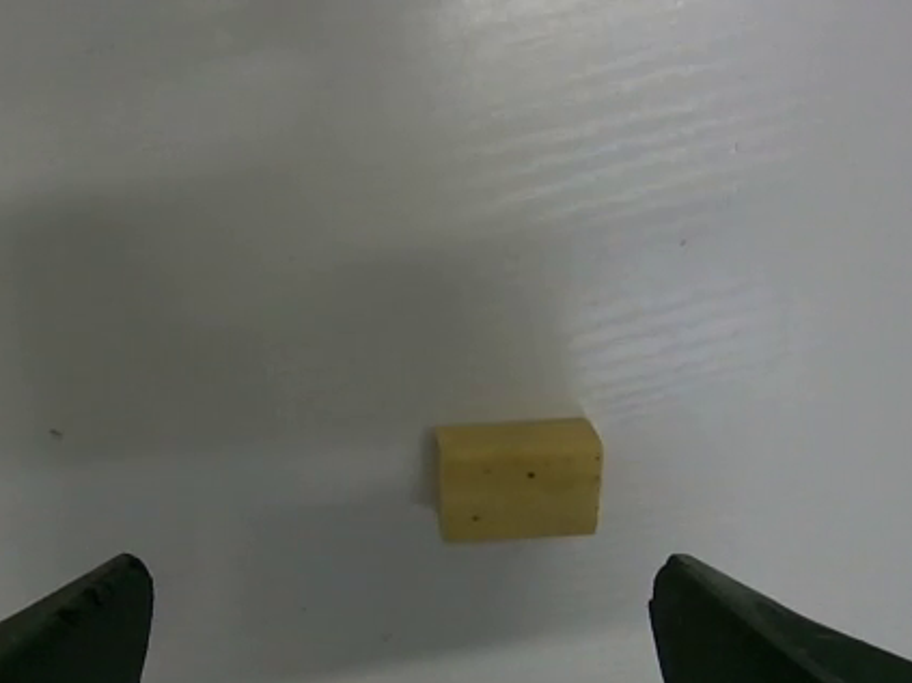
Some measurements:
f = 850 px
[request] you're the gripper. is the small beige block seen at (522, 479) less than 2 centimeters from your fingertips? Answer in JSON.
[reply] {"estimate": false}
